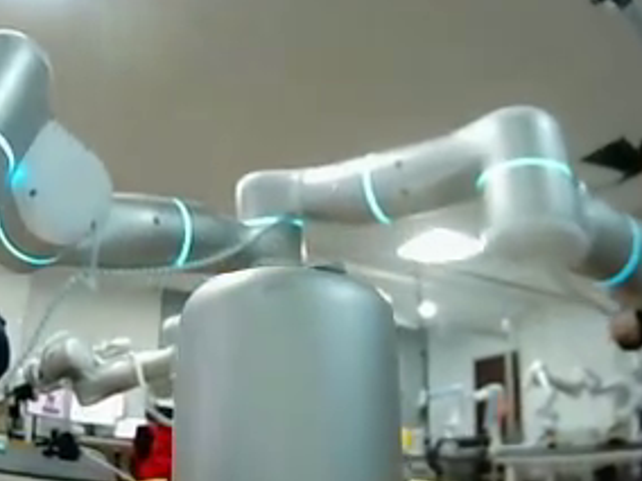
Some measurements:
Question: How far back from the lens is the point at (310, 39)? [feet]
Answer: 7.2

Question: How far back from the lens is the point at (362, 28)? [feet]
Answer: 6.9

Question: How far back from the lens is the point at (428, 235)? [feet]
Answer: 13.7

